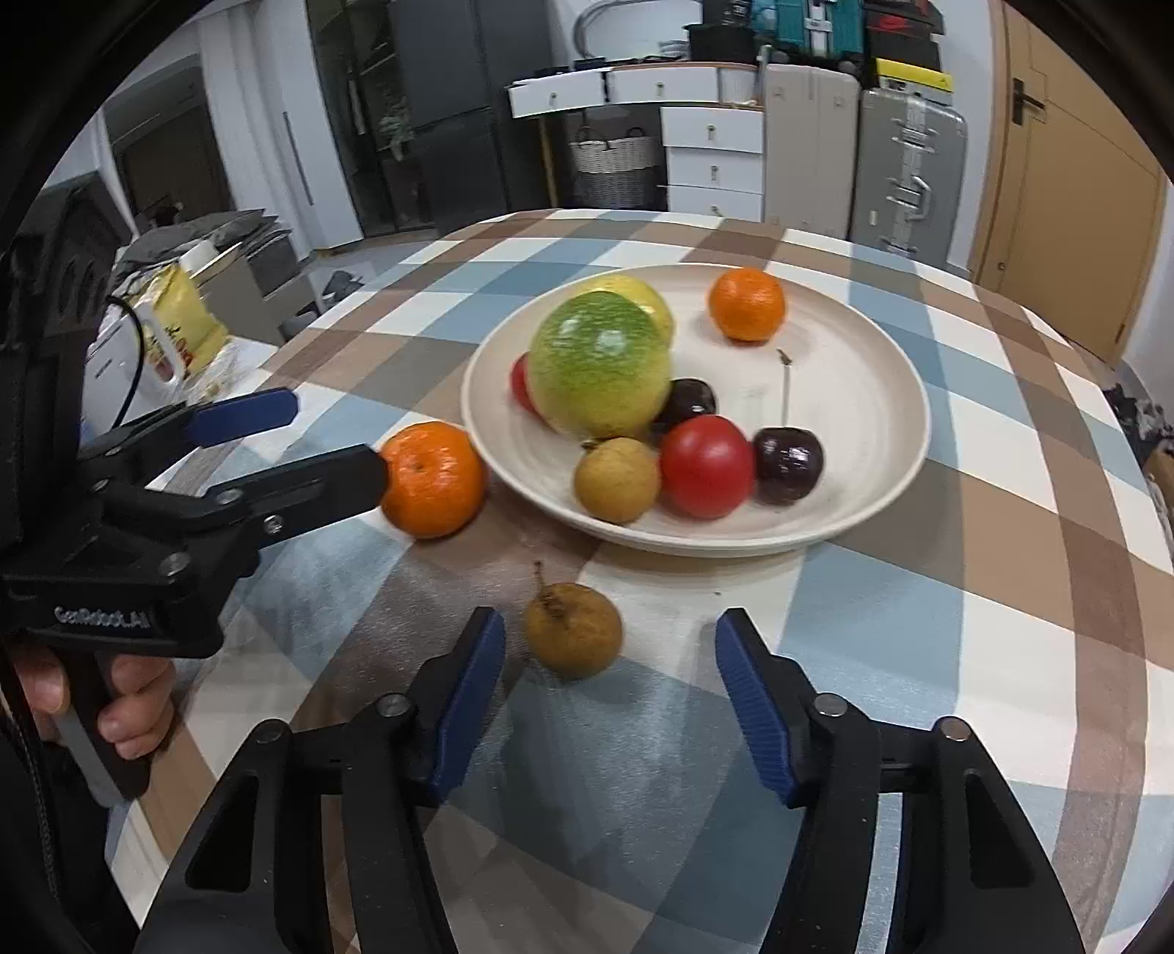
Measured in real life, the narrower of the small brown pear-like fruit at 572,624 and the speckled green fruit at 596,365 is the small brown pear-like fruit.
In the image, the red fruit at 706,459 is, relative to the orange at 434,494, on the right.
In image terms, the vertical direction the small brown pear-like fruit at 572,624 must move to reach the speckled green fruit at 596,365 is up.
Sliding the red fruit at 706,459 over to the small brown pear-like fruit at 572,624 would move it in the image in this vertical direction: down.
